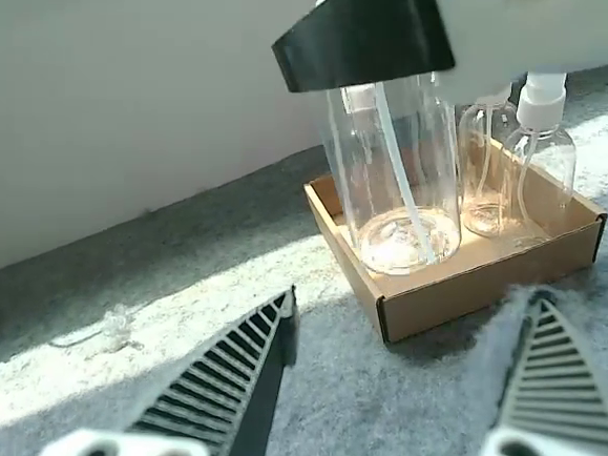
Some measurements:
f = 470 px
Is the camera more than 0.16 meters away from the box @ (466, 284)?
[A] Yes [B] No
A
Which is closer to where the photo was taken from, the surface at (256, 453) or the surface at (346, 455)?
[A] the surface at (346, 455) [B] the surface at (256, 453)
B
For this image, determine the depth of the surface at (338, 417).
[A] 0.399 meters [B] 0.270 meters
B
